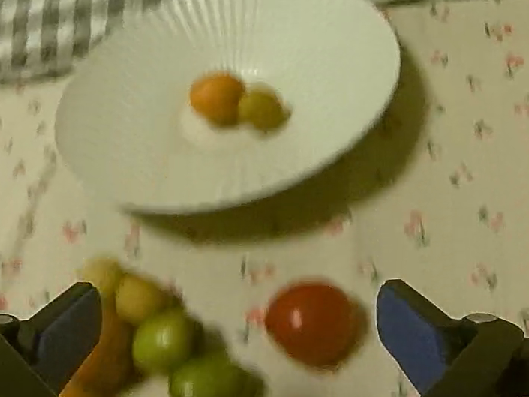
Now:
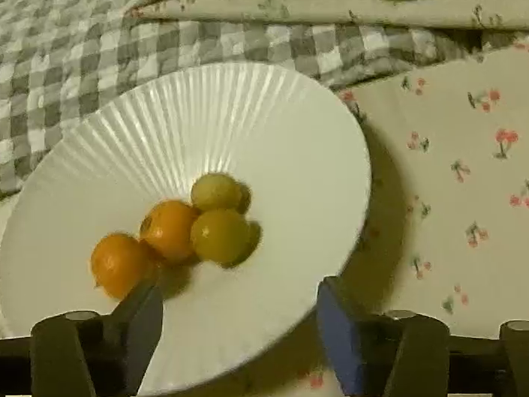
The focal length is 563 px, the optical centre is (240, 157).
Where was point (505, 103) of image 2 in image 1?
[516, 35]
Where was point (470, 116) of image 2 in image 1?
[485, 42]
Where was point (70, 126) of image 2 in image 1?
[131, 17]
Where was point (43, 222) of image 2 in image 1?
[100, 87]
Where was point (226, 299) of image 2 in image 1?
[264, 156]
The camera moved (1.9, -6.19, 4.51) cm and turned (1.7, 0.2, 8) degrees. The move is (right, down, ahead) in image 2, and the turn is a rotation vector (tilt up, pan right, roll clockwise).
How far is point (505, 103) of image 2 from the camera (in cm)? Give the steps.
Match in image 1: (516, 35)
Lens distortion: too large to triangulate
Depth by eye ≈ 27.9 cm
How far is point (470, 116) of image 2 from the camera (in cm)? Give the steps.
Match in image 1: (485, 42)
Lens distortion: too large to triangulate
Depth by eye ≈ 28.5 cm
